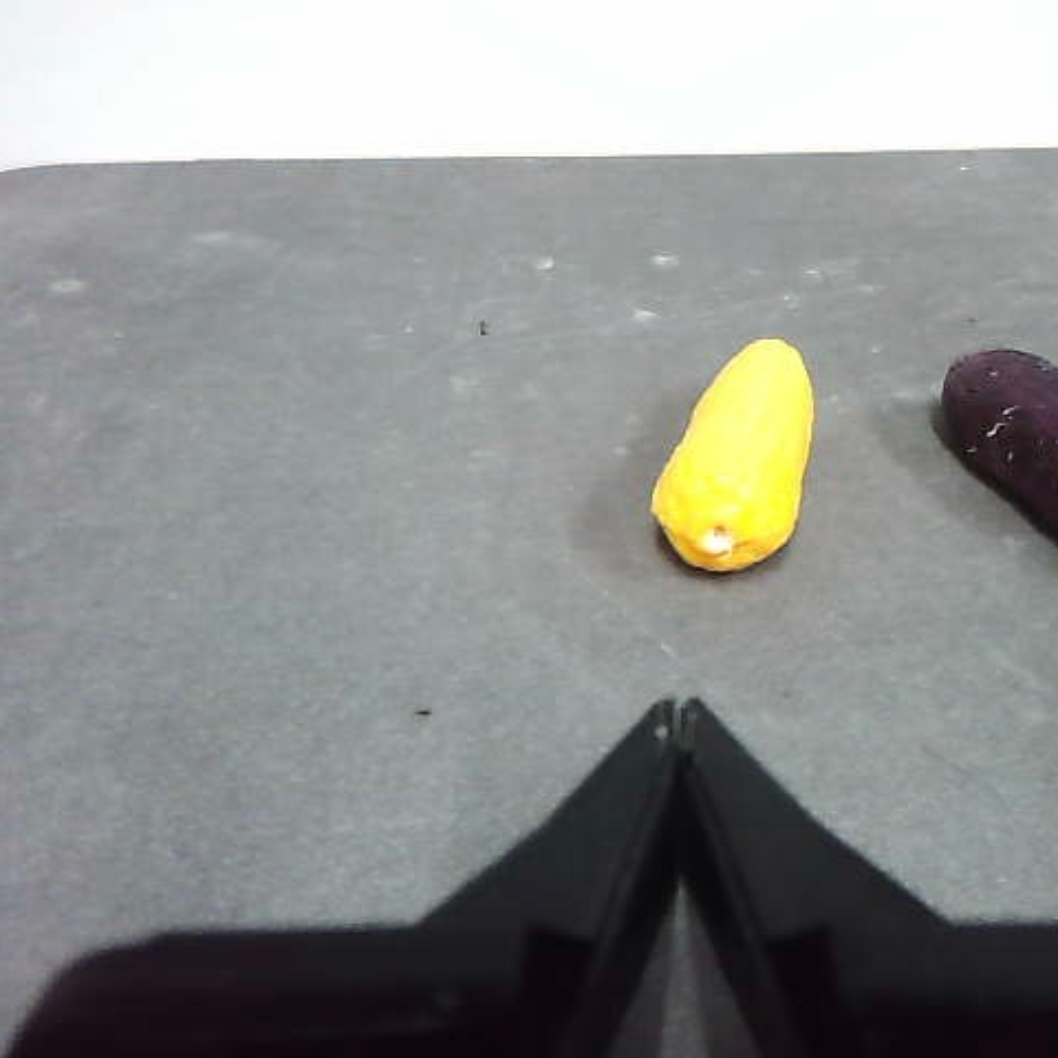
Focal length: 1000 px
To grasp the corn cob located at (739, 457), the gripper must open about 4.3 cm.
